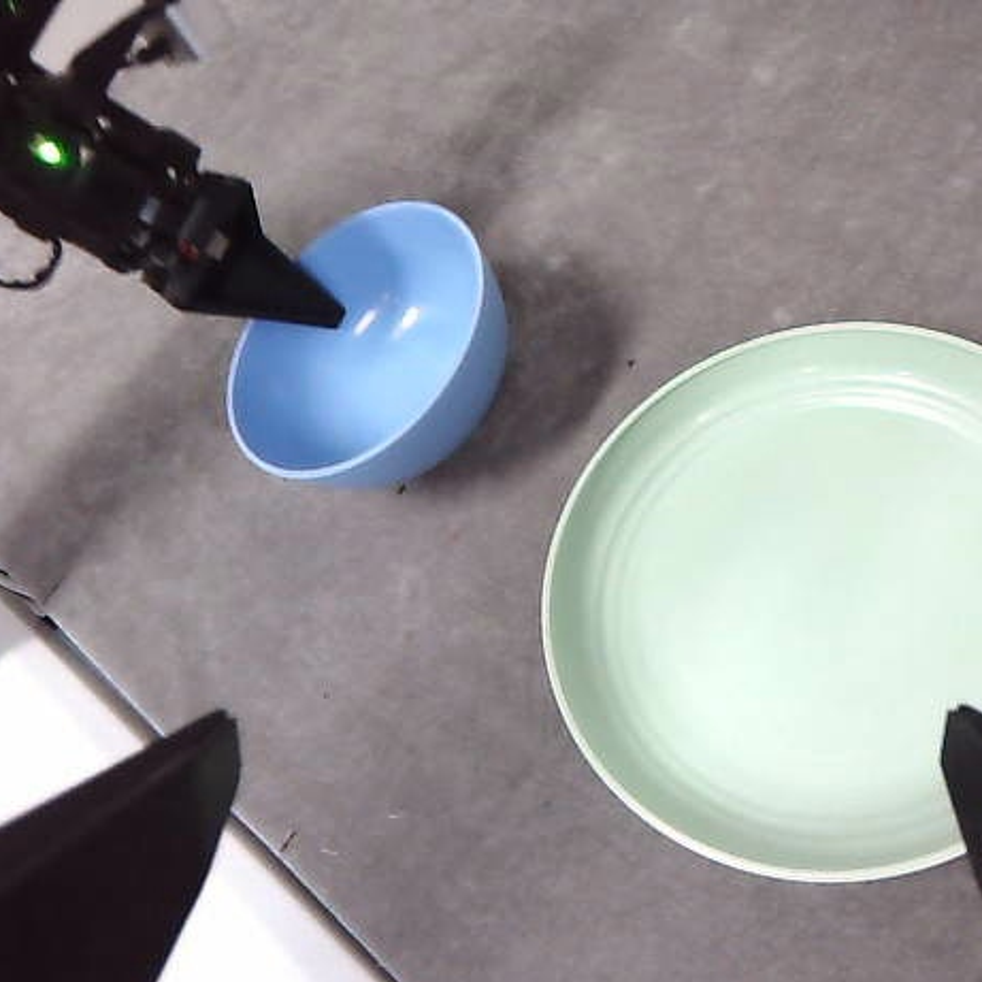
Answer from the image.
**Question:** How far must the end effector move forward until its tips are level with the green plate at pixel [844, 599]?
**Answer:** 19.7 centimetres

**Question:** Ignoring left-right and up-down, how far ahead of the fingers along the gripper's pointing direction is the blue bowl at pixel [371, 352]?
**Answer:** 35.4 centimetres

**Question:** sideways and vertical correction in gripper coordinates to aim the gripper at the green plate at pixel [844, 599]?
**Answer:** Right 8.8 centimetres / down 7.9 centimetres

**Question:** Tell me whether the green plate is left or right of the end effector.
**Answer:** Right

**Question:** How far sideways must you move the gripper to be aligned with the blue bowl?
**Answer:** Left 10.5 centimetres

